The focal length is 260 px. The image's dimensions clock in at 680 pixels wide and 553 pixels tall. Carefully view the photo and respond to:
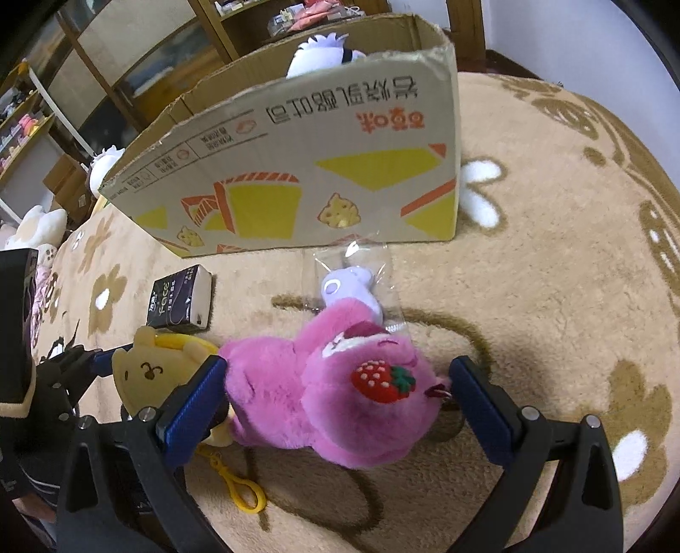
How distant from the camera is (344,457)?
3.44 inches

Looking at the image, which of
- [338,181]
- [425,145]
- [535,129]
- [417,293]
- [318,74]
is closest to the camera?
[318,74]

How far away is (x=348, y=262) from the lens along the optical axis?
0.160 m

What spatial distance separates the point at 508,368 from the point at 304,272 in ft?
0.430

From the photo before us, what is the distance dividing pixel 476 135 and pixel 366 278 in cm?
16.2

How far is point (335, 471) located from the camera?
0.108 metres

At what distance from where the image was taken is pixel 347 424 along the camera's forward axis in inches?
2.87

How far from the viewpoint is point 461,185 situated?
158 millimetres

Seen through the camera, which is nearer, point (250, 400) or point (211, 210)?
point (250, 400)

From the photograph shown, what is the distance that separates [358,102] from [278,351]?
98 millimetres

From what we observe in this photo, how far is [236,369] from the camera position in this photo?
95 mm

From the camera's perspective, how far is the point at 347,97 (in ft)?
0.242

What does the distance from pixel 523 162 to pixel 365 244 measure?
0.464 feet

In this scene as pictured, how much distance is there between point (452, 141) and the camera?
84mm

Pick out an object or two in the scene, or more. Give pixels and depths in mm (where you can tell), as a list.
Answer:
- rug (553, 277): 111 mm
- white-haired plush (323, 51)
- clear bag (360, 286)

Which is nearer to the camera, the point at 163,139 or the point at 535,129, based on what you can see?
the point at 163,139

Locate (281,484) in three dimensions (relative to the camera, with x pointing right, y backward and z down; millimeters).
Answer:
(-32, -111, 112)

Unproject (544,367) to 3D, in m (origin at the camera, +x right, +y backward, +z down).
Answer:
(0.102, -0.095, 0.042)
